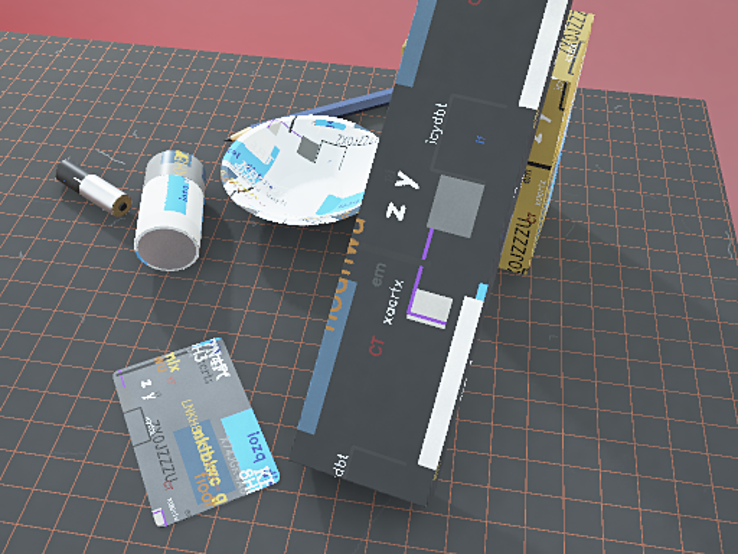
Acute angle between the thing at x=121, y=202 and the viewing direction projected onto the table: 53 degrees
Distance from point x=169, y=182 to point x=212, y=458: 0.154 meters
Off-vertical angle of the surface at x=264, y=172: 52 degrees
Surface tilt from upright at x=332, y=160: 52 degrees
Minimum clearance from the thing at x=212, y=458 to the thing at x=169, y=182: 0.049 meters
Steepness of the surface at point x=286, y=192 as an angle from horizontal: 0 degrees
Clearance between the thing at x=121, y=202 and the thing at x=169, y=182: 0.011 meters
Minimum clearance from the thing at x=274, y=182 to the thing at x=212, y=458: 0.067 meters
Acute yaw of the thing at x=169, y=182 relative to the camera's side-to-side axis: 85 degrees
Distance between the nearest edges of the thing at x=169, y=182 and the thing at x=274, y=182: 0.011 meters
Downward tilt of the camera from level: 47 degrees
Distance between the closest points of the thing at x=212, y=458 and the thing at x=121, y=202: 0.103 meters
